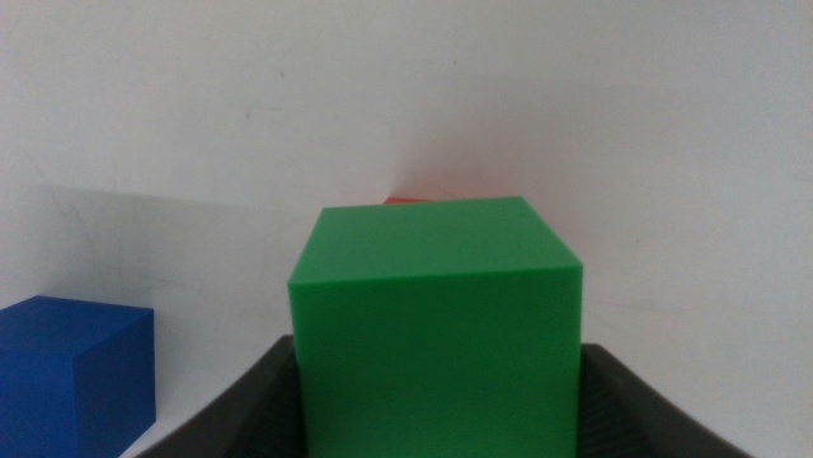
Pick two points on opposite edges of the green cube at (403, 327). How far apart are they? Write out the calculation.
Physical size ≈ 5.1 cm
Edges: (294, 327), (579, 327)
Apparent size = 579 − 294 = 285 px
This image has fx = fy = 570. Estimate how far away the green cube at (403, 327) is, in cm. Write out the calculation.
Depth = focal length × physical size ÷ apparent size = 570 × 5.1 ÷ 285 = 10.2 cm
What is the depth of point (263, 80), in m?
0.211
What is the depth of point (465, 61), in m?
0.202
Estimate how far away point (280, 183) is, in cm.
21.8
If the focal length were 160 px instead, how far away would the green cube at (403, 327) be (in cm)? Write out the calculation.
Depth = focal length × physical size ÷ apparent size = 160 × 5.1 ÷ 285 = 2.9 cm
